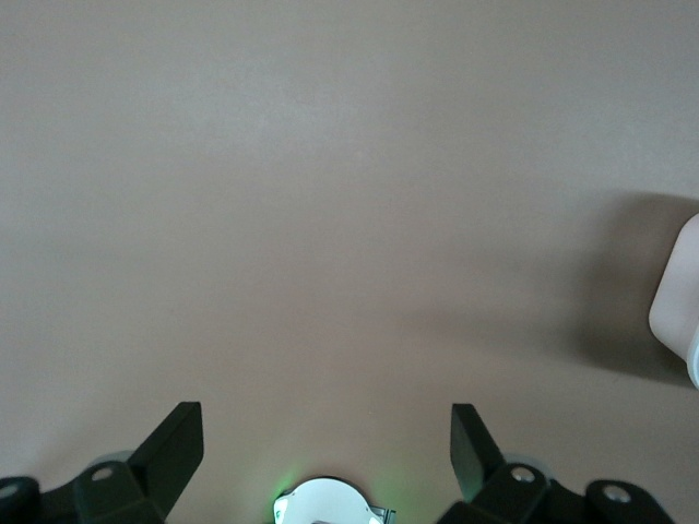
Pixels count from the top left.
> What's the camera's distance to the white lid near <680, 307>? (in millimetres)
467
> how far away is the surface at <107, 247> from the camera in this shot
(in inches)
24.3
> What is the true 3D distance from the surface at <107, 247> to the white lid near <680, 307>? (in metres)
0.745
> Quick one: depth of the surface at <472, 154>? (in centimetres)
54.0
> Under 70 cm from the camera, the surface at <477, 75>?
yes
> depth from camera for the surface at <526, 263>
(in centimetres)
55.8
